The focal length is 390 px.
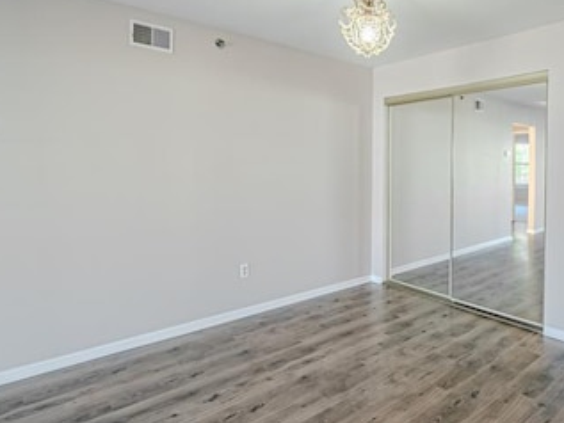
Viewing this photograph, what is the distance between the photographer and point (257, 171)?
3.89 meters

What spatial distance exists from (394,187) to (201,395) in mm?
2950

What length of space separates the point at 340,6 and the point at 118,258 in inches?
99.9

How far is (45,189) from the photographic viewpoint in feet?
10.2

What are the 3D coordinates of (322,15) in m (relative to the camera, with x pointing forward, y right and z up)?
(2.98, 0.35, 1.58)

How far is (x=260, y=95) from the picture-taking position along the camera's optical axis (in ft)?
12.5

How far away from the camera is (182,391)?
2814 mm

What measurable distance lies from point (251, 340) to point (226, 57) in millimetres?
2434

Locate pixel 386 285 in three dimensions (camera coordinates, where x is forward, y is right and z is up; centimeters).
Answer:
(462, 131, -86)

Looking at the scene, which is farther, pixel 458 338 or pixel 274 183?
pixel 274 183

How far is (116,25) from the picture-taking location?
10.4 ft

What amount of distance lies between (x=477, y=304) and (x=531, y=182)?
4.92 feet

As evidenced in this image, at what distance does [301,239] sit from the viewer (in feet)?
13.9

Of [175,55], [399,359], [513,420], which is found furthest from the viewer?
[175,55]

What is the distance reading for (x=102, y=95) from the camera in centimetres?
320

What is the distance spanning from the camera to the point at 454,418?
7.10ft

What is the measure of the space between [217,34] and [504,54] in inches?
102

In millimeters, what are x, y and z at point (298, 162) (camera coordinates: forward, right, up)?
(4117, 226, 533)

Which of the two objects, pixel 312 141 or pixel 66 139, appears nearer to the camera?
pixel 66 139

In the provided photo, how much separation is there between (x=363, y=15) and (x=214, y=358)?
8.56 ft

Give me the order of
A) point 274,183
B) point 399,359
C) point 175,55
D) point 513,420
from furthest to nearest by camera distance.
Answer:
1. point 274,183
2. point 175,55
3. point 399,359
4. point 513,420

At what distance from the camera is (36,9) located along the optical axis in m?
2.95

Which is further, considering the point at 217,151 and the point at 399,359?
the point at 217,151
